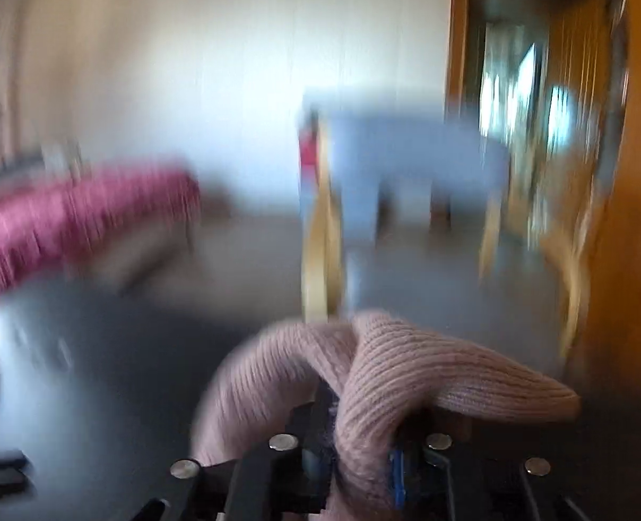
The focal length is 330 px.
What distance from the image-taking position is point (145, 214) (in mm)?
1547

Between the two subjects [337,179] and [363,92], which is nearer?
[337,179]

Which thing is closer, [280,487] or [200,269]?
[280,487]

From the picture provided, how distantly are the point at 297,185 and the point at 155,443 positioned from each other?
2.329 m

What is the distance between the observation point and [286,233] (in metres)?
2.205

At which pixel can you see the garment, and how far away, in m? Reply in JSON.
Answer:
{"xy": [414, 365], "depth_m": 0.086}

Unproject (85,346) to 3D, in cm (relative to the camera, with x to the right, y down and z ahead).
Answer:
(-36.2, 11.6, 38.7)

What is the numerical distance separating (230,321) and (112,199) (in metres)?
1.308

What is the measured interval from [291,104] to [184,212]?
1076 mm

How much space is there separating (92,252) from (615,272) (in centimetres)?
211.1

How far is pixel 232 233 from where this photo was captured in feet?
7.296

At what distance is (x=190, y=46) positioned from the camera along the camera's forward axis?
2.062 m

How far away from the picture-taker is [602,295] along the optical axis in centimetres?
89.5

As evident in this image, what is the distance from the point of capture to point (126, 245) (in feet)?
4.692

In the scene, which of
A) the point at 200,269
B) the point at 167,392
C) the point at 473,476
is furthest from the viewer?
the point at 200,269

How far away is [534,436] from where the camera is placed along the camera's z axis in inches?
9.62

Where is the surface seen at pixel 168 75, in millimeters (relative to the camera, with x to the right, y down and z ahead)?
(-1291, -1556, 2176)

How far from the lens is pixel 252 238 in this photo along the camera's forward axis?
215.4 centimetres
